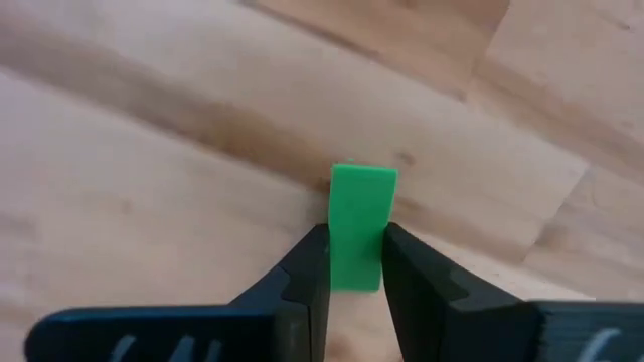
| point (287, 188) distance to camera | 109 millimetres. |
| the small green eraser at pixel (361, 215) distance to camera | 99 millimetres. |
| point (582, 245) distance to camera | 115 millimetres. |
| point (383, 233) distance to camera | 100 millimetres. |
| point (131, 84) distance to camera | 99 millimetres. |
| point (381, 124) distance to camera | 102 millimetres. |
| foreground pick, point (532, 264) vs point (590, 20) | Point (590, 20). |
